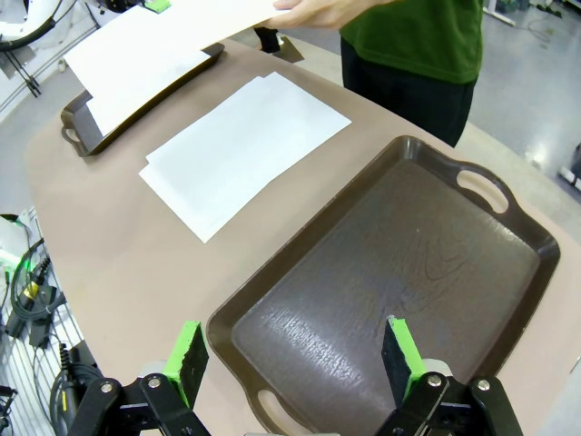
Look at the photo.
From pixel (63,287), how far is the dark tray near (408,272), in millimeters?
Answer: approximately 534 mm
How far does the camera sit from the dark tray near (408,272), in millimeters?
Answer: approximately 375 mm
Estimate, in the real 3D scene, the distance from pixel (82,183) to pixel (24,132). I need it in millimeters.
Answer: approximately 3308 mm
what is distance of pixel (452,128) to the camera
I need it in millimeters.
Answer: approximately 713 mm
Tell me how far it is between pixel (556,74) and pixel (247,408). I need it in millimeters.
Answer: approximately 2746 mm
